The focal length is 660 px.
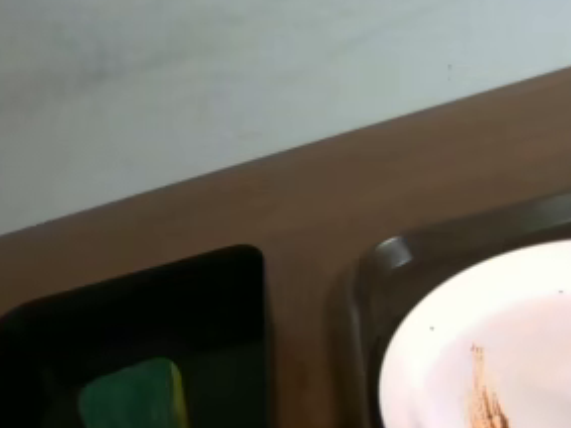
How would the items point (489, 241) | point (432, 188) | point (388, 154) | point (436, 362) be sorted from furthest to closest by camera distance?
point (388, 154) → point (432, 188) → point (489, 241) → point (436, 362)

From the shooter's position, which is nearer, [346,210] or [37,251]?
[346,210]

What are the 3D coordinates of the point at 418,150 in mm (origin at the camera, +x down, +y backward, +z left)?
(-52, -548, -110)

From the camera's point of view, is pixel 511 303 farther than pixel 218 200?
No

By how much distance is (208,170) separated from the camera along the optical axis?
2.095ft

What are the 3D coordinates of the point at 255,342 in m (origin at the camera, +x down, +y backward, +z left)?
(0.077, -0.390, 0.018)

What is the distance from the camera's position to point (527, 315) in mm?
343

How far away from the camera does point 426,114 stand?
1.996 feet

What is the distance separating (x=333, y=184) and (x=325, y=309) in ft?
0.53

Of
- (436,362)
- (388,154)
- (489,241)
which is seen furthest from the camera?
(388,154)

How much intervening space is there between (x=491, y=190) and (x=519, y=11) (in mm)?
209

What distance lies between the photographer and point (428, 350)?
1.092ft

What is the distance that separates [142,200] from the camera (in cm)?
62.4

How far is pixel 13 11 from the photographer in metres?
0.56

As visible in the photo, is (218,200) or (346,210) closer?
(346,210)

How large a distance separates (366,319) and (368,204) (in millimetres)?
136

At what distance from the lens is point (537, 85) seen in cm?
59.1

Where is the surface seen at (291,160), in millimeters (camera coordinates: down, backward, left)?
(-49, -606, -5)

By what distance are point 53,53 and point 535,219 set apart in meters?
0.42

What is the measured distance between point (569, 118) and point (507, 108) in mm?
59

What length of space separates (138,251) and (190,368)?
17.6cm

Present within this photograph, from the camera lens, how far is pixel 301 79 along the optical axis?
601mm

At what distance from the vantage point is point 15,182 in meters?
0.63
